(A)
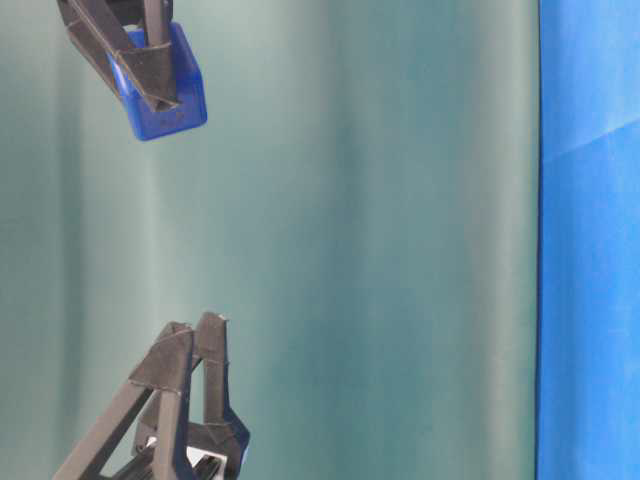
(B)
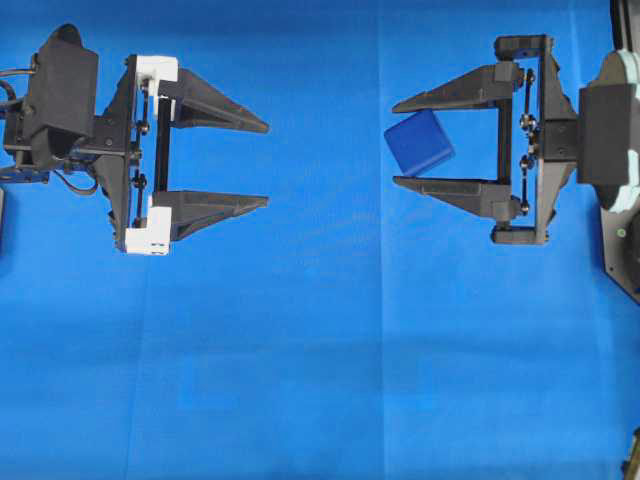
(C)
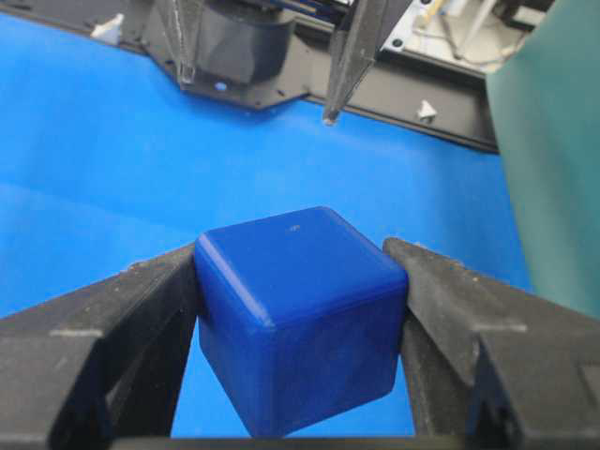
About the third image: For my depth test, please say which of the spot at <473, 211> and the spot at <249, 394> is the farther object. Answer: spot at <473, 211>
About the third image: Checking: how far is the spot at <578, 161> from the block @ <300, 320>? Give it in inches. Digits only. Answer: 23.3
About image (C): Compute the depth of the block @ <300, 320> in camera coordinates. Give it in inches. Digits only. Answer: 4.5
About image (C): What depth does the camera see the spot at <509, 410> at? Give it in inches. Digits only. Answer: 3.1
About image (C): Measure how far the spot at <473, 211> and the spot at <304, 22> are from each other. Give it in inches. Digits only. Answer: 13.0
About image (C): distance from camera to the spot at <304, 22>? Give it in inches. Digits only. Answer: 31.0
